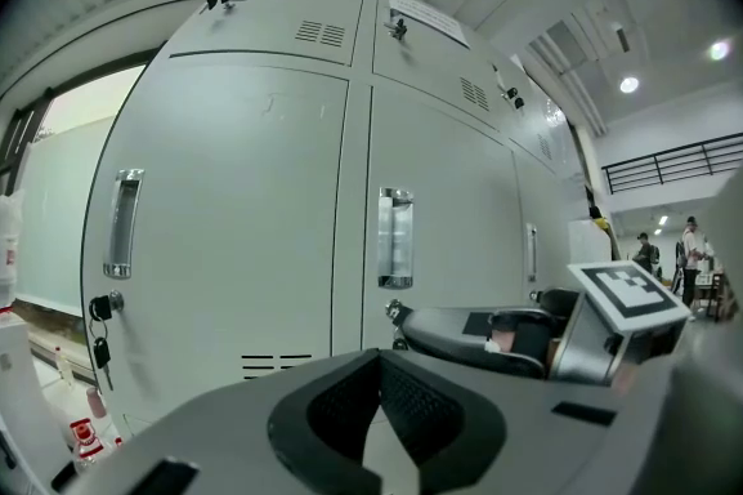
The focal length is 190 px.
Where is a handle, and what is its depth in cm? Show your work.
Position in the image: (395, 237)
Endpoints: (395, 188), (395, 288)
Apparent size = 288 - 188 = 100 px
True size ~ 11.1 cm
Distance = focal length * true size / apparent size = 190 * 11.1 / 100 = 21.1 cm
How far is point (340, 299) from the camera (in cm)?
18.5
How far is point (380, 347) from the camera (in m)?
0.197
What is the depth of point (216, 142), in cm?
14.5
